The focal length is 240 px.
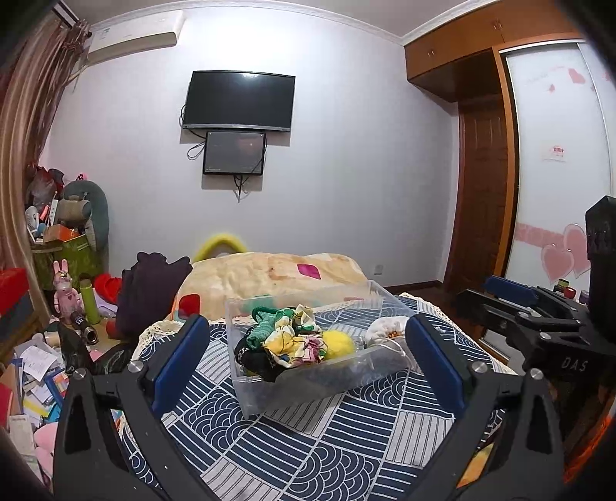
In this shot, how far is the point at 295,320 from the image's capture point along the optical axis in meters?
0.246

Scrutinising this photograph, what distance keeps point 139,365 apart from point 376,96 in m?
2.130

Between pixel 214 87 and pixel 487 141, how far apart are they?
2.321 meters

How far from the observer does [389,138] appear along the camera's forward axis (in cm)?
174.2

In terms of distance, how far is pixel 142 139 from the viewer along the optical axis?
1185 millimetres

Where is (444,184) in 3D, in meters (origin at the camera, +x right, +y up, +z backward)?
(1.384, 0.657, -2.055)

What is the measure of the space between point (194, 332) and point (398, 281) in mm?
2272

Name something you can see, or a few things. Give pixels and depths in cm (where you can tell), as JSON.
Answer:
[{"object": "dark garment", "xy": [150, 285], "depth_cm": 63.6}, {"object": "beige blanket", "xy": [270, 274], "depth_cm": 81.9}, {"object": "clear plastic bin", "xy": [270, 397]}, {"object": "white drawstring pouch", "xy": [385, 328], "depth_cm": 27.8}, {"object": "blue-and-white patterned cloth", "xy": [308, 443], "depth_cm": 18.5}, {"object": "wardrobe", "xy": [554, 174]}]

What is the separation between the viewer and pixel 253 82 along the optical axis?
4.161ft

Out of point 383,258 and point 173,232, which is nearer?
point 173,232

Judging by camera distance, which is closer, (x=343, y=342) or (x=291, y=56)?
(x=343, y=342)

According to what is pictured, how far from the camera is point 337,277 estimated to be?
0.922 m

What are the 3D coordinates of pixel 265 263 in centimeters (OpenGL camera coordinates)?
(-16.3, -5.0, -87.7)

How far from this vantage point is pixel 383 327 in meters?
0.280

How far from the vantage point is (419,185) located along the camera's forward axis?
1954 mm

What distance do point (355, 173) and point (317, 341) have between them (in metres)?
1.693

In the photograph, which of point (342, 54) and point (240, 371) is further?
point (342, 54)

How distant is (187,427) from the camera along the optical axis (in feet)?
0.605
